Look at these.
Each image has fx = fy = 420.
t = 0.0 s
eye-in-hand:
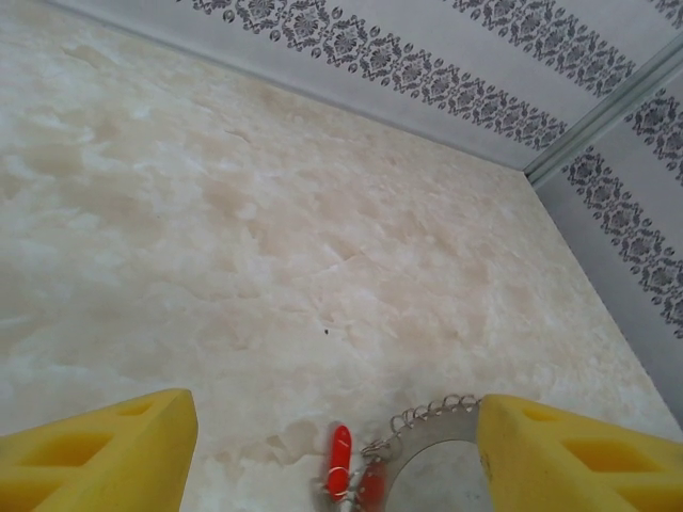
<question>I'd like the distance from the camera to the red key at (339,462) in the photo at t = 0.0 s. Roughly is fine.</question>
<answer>288 mm</answer>
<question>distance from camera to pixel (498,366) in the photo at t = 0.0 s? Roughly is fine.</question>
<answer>449 mm</answer>
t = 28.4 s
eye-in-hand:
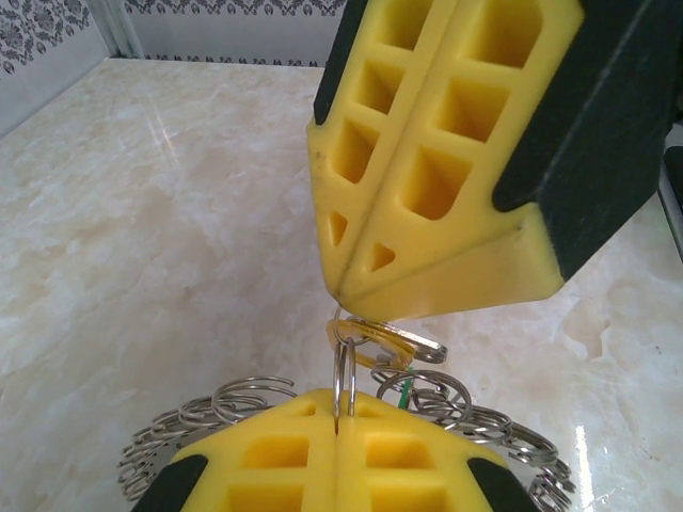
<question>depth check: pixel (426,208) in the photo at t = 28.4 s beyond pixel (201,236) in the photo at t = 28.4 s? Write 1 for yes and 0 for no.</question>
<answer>0</answer>
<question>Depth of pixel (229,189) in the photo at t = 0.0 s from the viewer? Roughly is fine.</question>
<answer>393 mm</answer>
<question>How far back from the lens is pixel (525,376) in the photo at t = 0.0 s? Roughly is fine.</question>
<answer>464 mm</answer>
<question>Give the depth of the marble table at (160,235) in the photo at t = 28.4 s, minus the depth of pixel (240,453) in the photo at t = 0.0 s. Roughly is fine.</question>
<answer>102 mm</answer>
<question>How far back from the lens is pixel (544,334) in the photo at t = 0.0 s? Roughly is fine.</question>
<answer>533 mm</answer>
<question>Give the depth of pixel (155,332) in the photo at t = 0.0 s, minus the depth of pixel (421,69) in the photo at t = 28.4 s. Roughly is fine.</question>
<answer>216 mm</answer>
